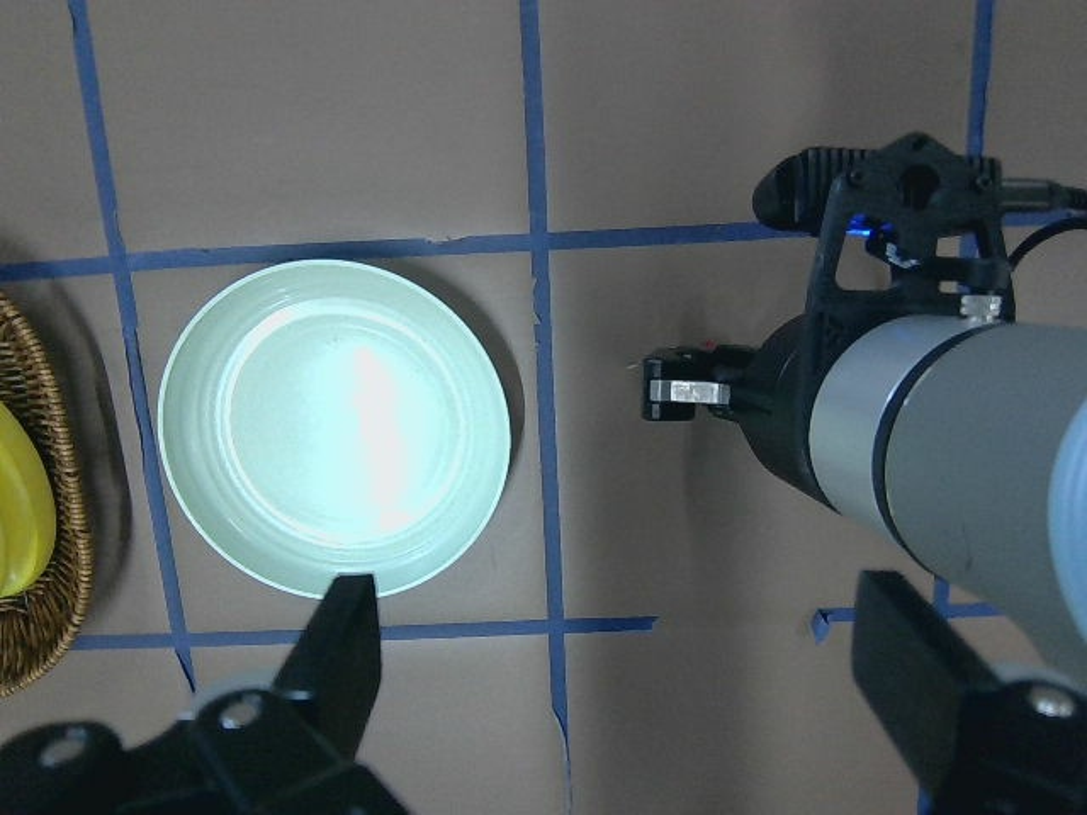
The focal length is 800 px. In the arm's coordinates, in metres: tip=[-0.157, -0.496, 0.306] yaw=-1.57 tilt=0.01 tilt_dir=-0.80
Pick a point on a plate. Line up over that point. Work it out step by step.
Plate: at (333, 416)
Where the gripper would land: (584, 367)
Error right in the picture: about -0.145 m
Error up in the picture: about -0.025 m
Picture right, in the arm's axes = (cos(yaw), sin(yaw)) = (cos(-1.57), sin(-1.57)) = (0.001, -1.000)
Picture up, in the arm's axes = (-sin(yaw), cos(yaw)) = (1.000, 0.001)
Move = error right * picture right + error up * picture up = -0.145 * (0.001, -1.000) + (-0.025) * (1.000, 0.001) = (-0.025, 0.145) m
Goal = tip + move = (-0.157, -0.496) + (-0.025, 0.145) = (-0.182, -0.351) m
Length of the move = sqrt((-0.025)^2 + 0.145^2) = 0.147 m
Lined up before the move (within 0.02 m)? 0.147 >= 0.02, so no
